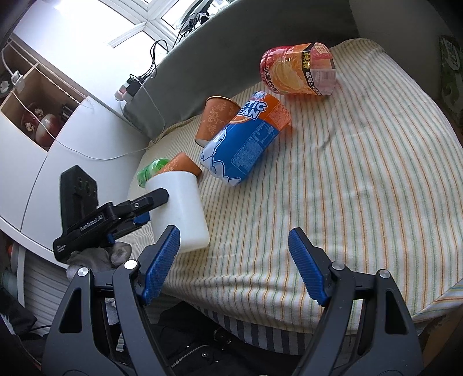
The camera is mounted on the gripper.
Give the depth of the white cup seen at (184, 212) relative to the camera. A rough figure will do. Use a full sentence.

The distance from the camera to the white cup seen at (184, 212) is 19 cm.

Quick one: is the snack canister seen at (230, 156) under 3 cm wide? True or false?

False.

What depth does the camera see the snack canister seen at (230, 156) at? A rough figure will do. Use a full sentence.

The camera sees the snack canister seen at (230, 156) at a depth of 20 cm.

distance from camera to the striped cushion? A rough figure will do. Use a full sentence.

Seen from the camera, the striped cushion lies at a depth of 14 cm.

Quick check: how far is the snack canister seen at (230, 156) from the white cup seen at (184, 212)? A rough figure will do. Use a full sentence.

The distance from the snack canister seen at (230, 156) to the white cup seen at (184, 212) is 8 cm.

